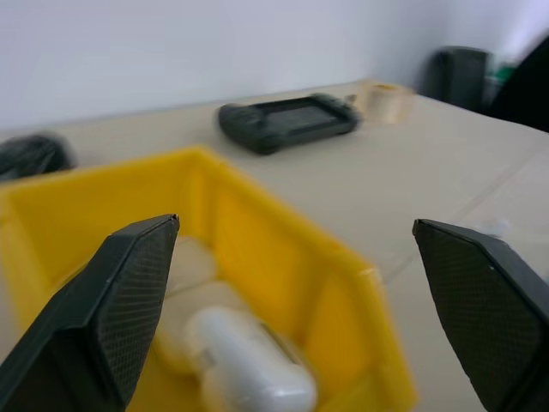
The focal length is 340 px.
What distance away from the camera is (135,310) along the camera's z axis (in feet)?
0.23

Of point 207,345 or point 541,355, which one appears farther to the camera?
point 207,345

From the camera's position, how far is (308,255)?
0.19 meters

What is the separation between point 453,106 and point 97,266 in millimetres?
877

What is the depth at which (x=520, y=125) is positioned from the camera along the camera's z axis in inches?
29.39

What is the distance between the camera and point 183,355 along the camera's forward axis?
0.19 m

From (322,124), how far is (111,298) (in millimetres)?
502

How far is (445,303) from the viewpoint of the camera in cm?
8.3

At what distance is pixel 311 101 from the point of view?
601mm

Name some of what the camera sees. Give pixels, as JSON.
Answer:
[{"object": "white case", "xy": [250, 366]}]

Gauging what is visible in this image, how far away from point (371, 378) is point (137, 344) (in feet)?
0.41

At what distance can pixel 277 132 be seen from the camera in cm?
46.3

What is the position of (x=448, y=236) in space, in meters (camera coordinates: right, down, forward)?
(0.043, 0.007, 0.083)

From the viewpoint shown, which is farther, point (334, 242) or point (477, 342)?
point (334, 242)

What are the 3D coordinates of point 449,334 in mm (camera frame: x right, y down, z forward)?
(42, 31, 80)

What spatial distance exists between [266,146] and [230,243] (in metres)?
0.23

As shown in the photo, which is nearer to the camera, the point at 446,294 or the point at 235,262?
the point at 446,294

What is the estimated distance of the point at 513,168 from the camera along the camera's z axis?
1.757 feet
